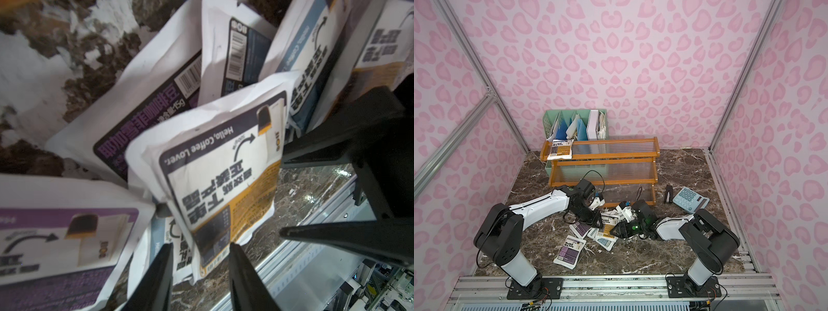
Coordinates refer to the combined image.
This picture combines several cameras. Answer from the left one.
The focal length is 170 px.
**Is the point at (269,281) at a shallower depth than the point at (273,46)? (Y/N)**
N

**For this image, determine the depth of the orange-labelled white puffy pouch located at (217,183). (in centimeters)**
9

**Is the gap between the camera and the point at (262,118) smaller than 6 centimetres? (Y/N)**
N

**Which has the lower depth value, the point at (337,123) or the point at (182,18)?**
point at (182,18)

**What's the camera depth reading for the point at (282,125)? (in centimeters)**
10

